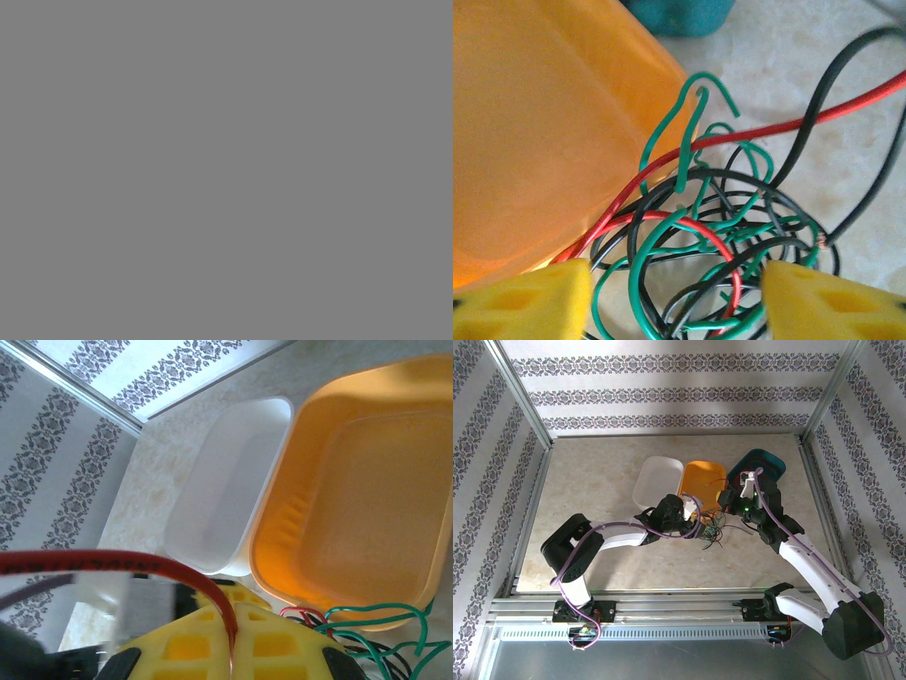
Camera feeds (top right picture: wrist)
Homework: in the wrist camera image, how far above or below the gripper axis is the teal tray located at x=679, y=14?
up by 8.9 centimeters
If I wanted my jaws lined up with the teal tray located at x=679, y=14, how far would I slide sideways?
right by 0.2 centimeters
Advance the TCP 12 centimeters along its approach direction: would it remain short of the teal tray located at x=679, y=14? Answer yes or no.
yes
